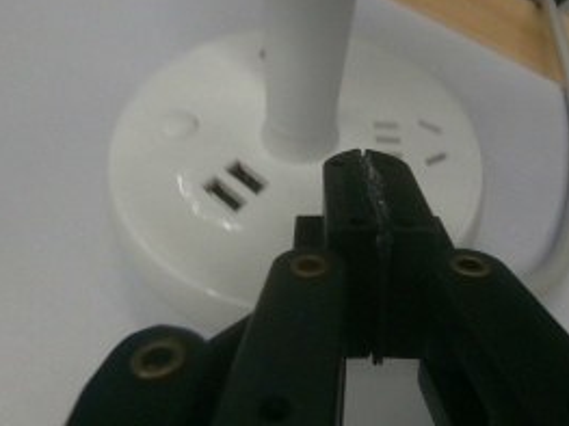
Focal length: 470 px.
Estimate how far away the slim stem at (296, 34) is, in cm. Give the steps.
Physical size ≈ 2.0 cm
Edge pixels: (265, 34), (349, 34)
Size in the image = 349 - 265 = 84 px
Distance from the camera = focal length * physical size / size in the image = 470 * 2.0 / 84 = 11.2 cm
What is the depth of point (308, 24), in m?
0.107
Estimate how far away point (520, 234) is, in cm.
16.9
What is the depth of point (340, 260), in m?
0.074
